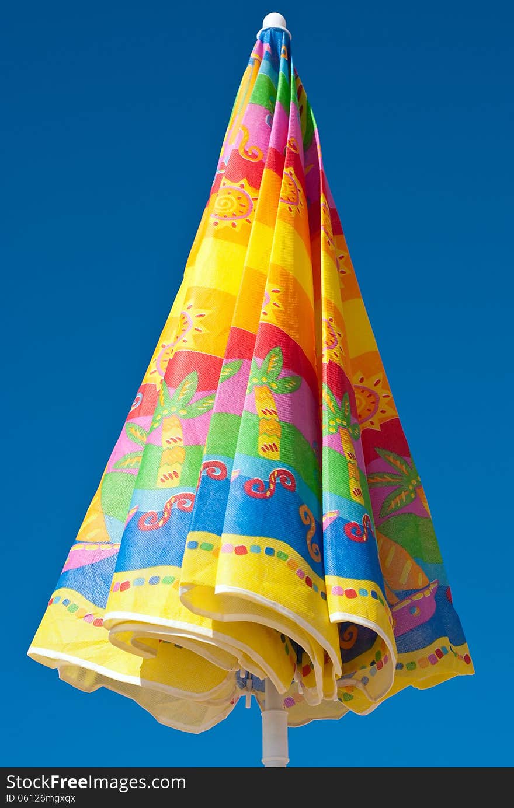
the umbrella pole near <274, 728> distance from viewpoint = 1.95 m.
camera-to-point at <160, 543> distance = 1.76 m.
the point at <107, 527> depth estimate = 1.96 m.
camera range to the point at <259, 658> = 1.73 m.
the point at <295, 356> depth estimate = 1.86 m.
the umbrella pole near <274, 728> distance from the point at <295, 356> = 0.55 m.
